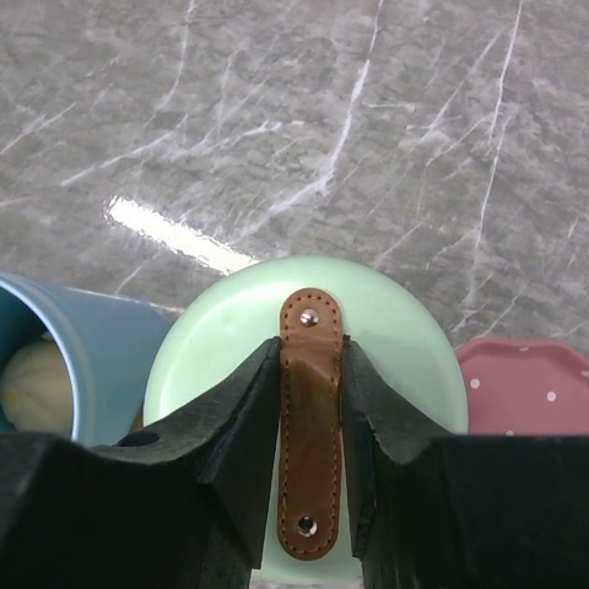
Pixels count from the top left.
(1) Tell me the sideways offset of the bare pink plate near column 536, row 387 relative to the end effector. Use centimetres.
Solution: right 14.3 centimetres
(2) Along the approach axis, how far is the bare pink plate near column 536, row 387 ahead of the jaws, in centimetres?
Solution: 7.4 centimetres
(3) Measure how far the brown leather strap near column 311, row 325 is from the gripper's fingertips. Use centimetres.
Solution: 0.8 centimetres
